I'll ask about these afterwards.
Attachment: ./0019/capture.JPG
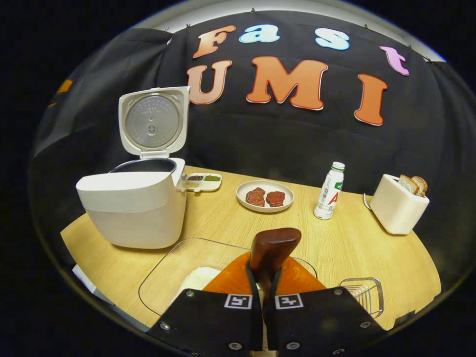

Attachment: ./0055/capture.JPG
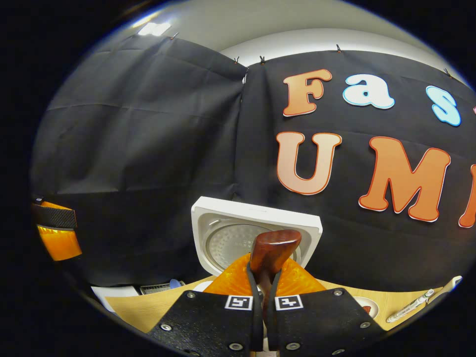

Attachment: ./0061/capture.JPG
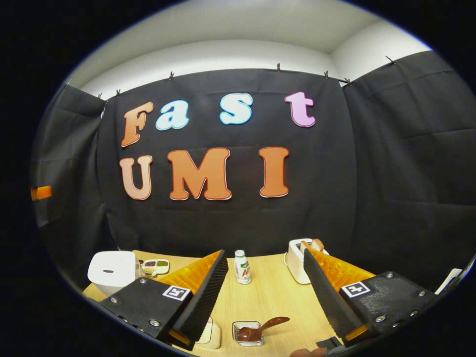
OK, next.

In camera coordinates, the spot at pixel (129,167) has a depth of 86.9 centimeters.
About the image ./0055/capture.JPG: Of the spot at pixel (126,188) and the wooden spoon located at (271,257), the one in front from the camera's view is the wooden spoon located at (271,257).
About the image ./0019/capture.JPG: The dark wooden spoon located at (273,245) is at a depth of 8.6 centimeters.
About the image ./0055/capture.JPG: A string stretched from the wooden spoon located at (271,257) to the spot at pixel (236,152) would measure 85.4 centimeters.
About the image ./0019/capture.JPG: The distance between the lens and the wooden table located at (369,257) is 22.6 centimeters.
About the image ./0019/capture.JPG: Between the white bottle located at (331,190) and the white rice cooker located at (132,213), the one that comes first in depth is the white rice cooker.
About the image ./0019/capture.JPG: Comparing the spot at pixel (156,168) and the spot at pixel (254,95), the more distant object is the spot at pixel (254,95).
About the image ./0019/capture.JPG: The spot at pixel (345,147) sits 60.4 centimeters from the camera.
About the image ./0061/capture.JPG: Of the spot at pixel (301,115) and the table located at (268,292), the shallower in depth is the table located at (268,292).
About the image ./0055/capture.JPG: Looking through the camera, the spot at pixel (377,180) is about 40.6 centimeters away.
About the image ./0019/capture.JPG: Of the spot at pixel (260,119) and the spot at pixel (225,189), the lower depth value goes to the spot at pixel (225,189).
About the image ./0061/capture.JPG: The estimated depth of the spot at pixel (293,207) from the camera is 84.7 centimeters.
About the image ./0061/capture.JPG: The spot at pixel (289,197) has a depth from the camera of 84.4 centimeters.
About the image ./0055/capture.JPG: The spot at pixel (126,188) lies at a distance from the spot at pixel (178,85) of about 58.4 centimeters.
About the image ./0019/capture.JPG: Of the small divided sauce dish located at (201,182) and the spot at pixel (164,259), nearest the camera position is the spot at pixel (164,259).
